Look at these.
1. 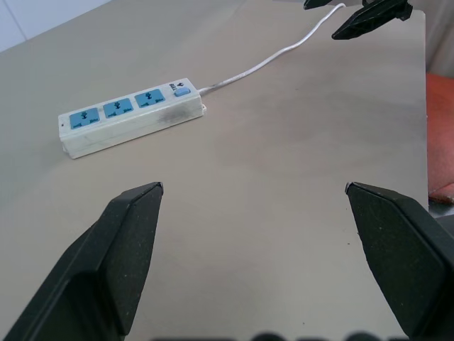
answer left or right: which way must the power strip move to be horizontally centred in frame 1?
Right

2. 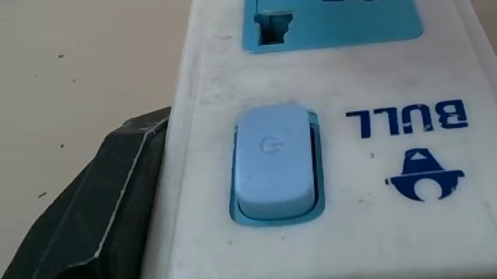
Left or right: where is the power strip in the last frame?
Right

